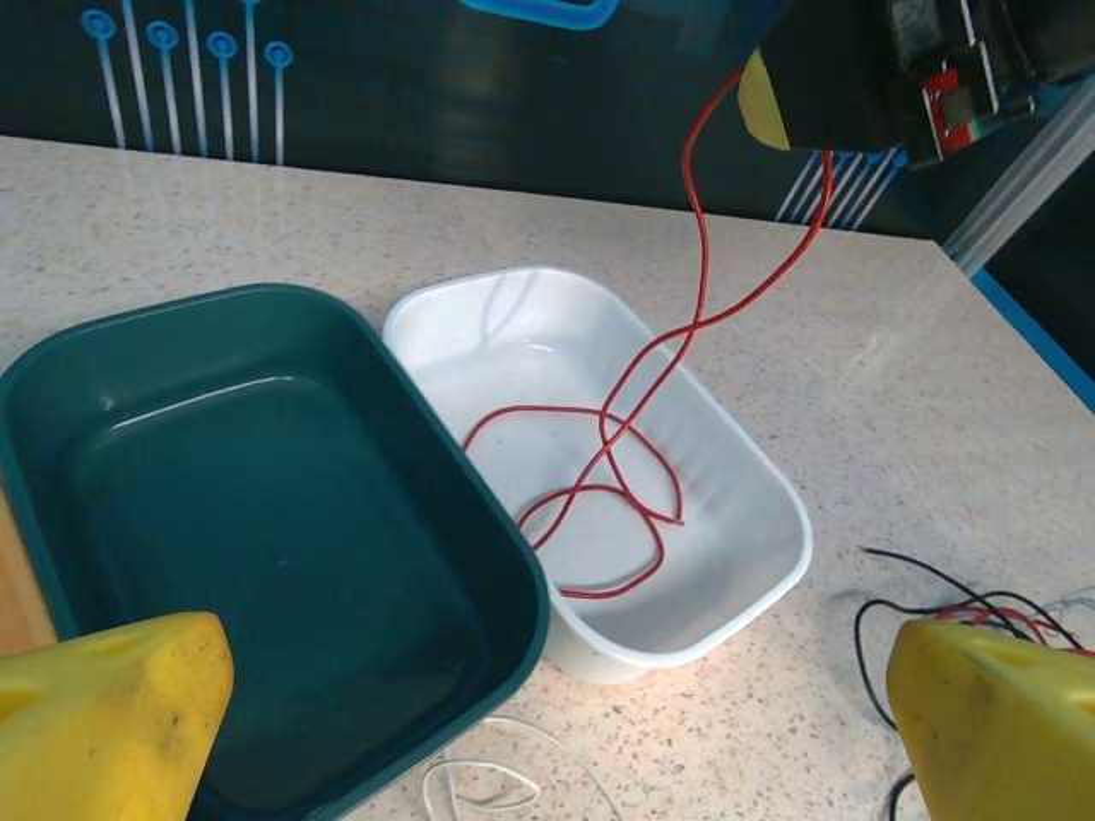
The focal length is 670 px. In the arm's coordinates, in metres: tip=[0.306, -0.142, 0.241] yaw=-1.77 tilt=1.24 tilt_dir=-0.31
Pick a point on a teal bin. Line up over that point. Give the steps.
Teal bin: at (259, 513)
Where the gripper would land: below the picture
Error right in the picture: about -0.087 m
Error up in the picture: about 0.149 m
Picture right, in the arm's axes = (cos(yaw), sin(yaw)) = (cos(-1.77), sin(-1.77)) = (-0.198, -0.980)
Picture up, in the arm's axes = (-sin(yaw), cos(yaw)) = (0.980, -0.198)
Move = error right * picture right + error up * picture up = -0.087 * (-0.198, -0.980) + 0.149 * (0.980, -0.198) = (0.163, 0.056) m
Goal = tip + move = (0.306, -0.142) + (0.163, 0.056) = (0.469, -0.086) m
Distance to move = sqrt(0.163^2 + 0.056^2) = 0.172 m
Already lined up (within 0.02 m)? 0.172 >= 0.02, so no
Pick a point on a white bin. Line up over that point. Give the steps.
White bin: at (514, 322)
Where the gripper would land: below the picture
Error right in the picture: about 0.029 m
Error up in the picture: about 0.309 m
Picture right, in the arm's axes = (cos(yaw), sin(yaw)) = (cos(-1.77), sin(-1.77)) = (-0.198, -0.980)
Picture up, in the arm's axes = (-sin(yaw), cos(yaw)) = (0.980, -0.198)
Move = error right * picture right + error up * picture up = 0.029 * (-0.198, -0.980) + 0.309 * (0.980, -0.198) = (0.297, -0.090) m
Goal = tip + move = (0.306, -0.142) + (0.297, -0.090) = (0.603, -0.232) m
Distance to move = sqrt(0.297^2 + (-0.090)^2) = 0.310 m
Already lined up (within 0.02 m)? 0.310 >= 0.02, so no
